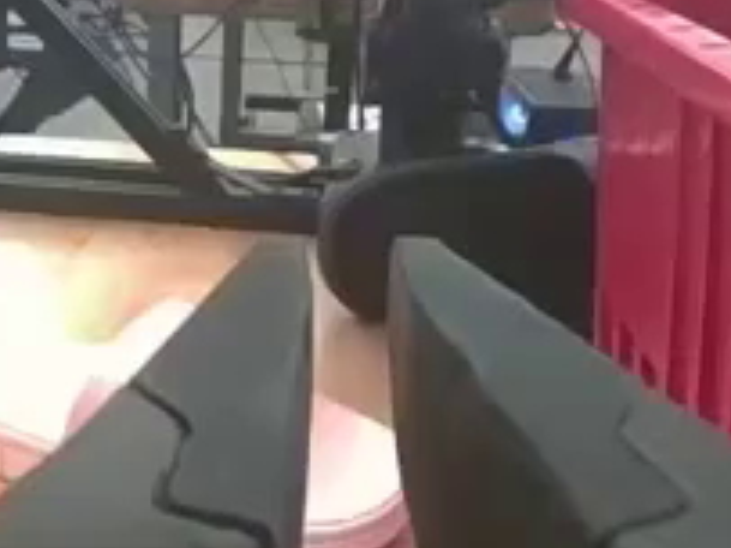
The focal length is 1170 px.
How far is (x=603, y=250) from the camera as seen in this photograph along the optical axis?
0.533 meters

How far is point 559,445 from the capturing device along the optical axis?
0.072 metres

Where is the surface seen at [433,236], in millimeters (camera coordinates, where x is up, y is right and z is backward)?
(22, 35, -646)

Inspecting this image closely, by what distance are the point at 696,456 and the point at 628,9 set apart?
38.7cm

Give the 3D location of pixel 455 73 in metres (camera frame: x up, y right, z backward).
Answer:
(0.125, 0.055, -0.729)

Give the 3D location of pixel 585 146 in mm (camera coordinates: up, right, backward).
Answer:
(72, 120, -660)

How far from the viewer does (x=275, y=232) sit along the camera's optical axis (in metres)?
0.784

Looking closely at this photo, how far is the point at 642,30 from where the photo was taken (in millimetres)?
406

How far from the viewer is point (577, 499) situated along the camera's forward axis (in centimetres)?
6.7

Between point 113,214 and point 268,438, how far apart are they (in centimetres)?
73.5

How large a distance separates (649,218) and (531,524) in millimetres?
393

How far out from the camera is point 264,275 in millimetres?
97

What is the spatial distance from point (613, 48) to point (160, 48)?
1.743m

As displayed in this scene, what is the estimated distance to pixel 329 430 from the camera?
48.6 cm

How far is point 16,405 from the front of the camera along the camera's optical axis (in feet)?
1.570

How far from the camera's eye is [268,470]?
0.069m

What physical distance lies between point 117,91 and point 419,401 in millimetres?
690
